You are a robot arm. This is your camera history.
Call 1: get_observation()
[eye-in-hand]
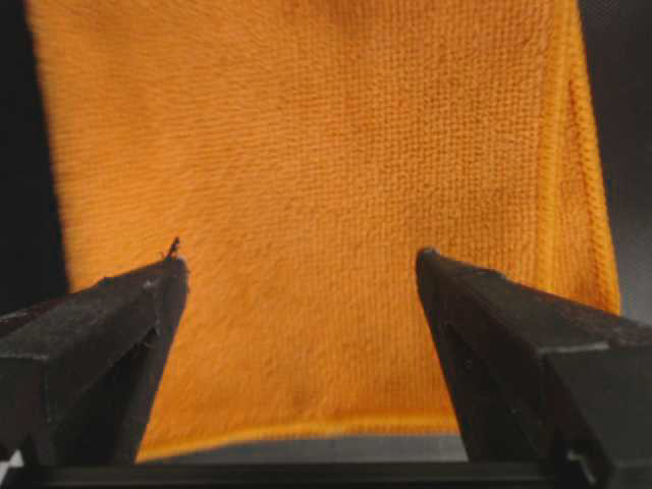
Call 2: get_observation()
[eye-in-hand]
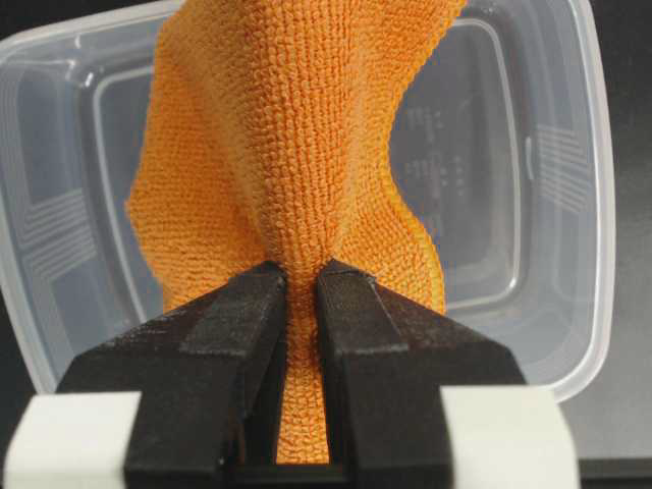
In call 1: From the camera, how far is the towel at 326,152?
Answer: 18.6 cm
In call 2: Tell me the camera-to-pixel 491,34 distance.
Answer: 25.5 cm
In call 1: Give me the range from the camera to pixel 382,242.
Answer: 19.1 cm
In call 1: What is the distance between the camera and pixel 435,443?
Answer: 20.9 cm
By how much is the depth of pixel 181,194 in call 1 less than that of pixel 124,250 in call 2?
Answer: 8.2 cm
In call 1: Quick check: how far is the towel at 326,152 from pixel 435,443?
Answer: 10.0 cm
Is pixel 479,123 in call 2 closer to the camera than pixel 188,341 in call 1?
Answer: No
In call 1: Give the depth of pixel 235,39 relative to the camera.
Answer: 18.3 cm
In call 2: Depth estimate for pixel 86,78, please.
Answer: 25.9 cm
